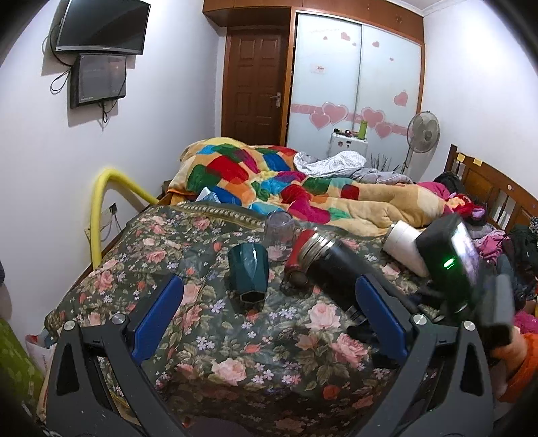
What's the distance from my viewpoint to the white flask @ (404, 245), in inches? 14.9
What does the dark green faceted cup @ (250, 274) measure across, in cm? 6.6
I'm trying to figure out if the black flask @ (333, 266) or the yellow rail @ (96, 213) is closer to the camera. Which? black flask
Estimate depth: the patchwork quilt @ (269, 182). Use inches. 37.5
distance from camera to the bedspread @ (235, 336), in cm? 27.6
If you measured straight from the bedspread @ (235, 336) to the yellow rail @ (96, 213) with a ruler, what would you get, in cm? 112.2
